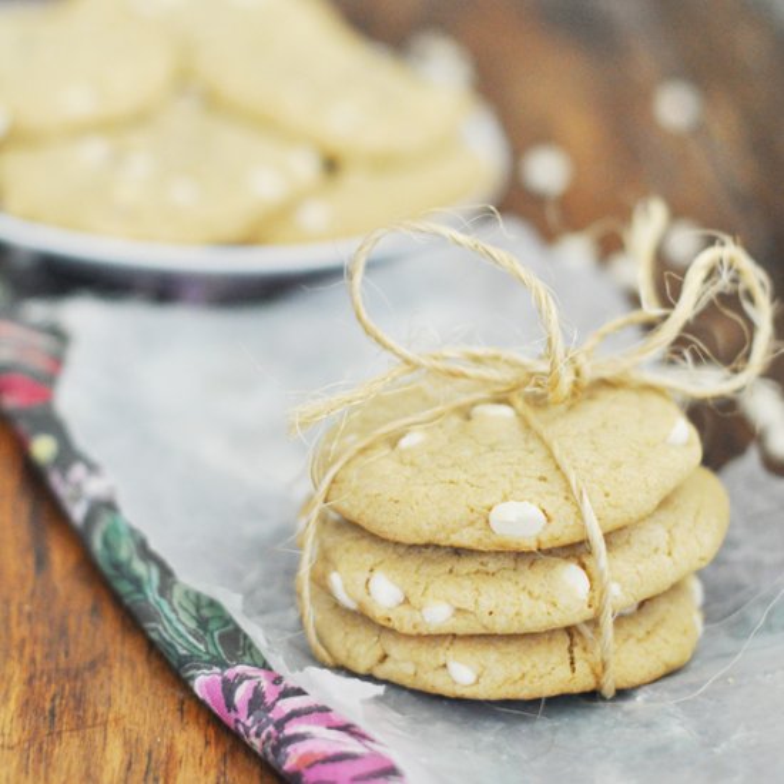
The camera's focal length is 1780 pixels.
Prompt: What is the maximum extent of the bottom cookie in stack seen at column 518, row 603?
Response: around 6.8 cm

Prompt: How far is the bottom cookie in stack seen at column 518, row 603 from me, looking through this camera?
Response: Roughly 30.7 cm.

